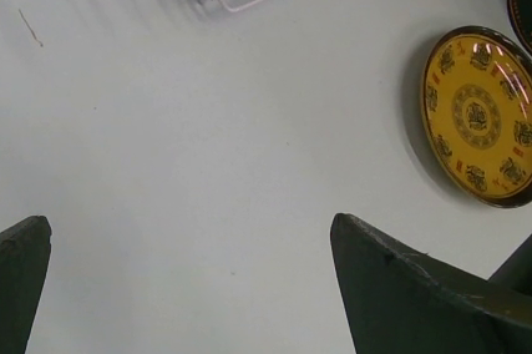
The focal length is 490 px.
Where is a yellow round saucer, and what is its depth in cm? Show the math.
Pixel: (491, 124)
Opposite edges: (447, 33), (530, 199)
Span in pixels = sqrt((530 - 447)^2 + (199 - 33)^2) = 186 px
Actual span: about 15.0 cm
Depth = focal length * actual span / span in pixels = 490 * 15.0 / 186 = 39.5 cm
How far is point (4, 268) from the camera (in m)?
0.12
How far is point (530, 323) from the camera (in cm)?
6.5
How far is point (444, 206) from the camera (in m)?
0.38
